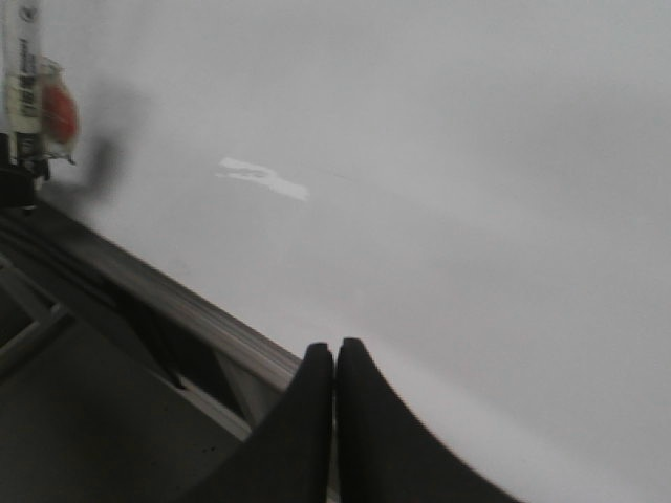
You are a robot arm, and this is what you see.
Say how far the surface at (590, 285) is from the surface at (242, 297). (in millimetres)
About 162 mm
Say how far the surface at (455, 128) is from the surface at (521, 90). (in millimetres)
About 28 mm
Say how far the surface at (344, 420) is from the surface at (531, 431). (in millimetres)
About 148 mm
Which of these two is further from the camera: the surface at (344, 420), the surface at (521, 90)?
The surface at (521, 90)
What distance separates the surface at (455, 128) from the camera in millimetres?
About 215 mm
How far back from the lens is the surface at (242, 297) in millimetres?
About 268 mm
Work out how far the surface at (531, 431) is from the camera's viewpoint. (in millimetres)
About 208 mm
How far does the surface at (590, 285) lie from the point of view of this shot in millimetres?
About 197 mm
